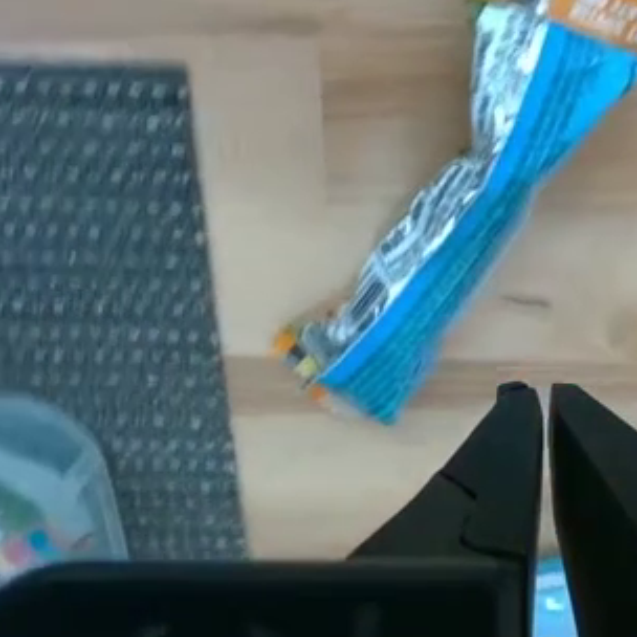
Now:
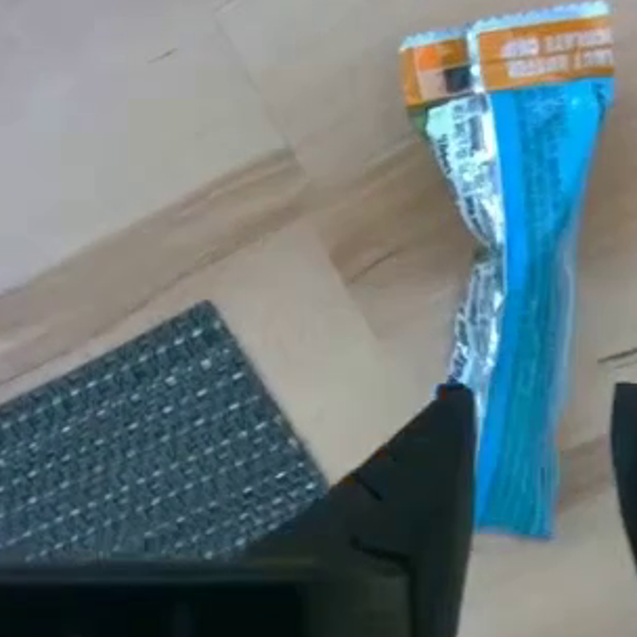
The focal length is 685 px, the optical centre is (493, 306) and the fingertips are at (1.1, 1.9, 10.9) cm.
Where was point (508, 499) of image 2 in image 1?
[378, 375]
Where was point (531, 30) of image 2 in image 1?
out of view
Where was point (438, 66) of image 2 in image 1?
out of view
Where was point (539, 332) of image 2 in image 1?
[484, 243]
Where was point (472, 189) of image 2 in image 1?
[492, 92]
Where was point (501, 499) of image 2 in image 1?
[372, 372]
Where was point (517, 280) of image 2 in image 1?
[493, 189]
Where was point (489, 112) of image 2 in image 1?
[541, 34]
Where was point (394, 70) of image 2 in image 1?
out of view
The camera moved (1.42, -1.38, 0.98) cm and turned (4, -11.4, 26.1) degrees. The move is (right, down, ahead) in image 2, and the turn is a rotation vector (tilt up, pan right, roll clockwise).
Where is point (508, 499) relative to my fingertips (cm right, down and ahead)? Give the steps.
Same point in image 1: (378, 375)
Lens distortion: small
With the camera's turn undone = (378, 375) rotated by (-4, 11.4, -26.1) degrees = (563, 435)
Disparity in y = 435 − 499 = -64 px
Pixels from centre = 435 − 306 = 129 px
Depth = (focal length × move down − pixels from centre × move ahead) / disparity = (685 × (-1.38) − 129 × 0.98) / (-64) = (-945.3 − 126.42) / (-64) = -1071.72 / (-64) = 16.7 cm
Right of the camera = (x − centre x) × depth / focal length = (508 − 493) × 16.7 / 685 = 0.4 cm
Down from the camera = (y − centre y) × depth / focal length = (499 − 306) × 16.7 / 685 = 4.7 cm
Offset = (right, down, depth) − fingertips = (0.4, 4.7, 16.7) − (1.1, 1.9, 10.9) = (-0.7, 2.8, 5.8) cm
Is that point where the fingertips would close? no
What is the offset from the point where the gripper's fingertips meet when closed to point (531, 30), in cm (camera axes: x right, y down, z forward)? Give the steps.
Same point in image 1: out of view, so can't triangulate
Depth ≈ 13.1 cm
Right of the camera = (x − centre x) × depth / focal length = (531 − 493) × 13.1 / 685 = 0.7 cm
Down from the camera = (y − centre y) × depth / focal length = (30 − 306) × 13.1 / 685 = -5.3 cm
Offset = (right, down, depth) − fingertips = (0.7, -5.3, 13.1) − (1.1, 1.9, 10.9) = (-0.4, -7.2, 2.2) cm
Is that point where the fingertips would close? no
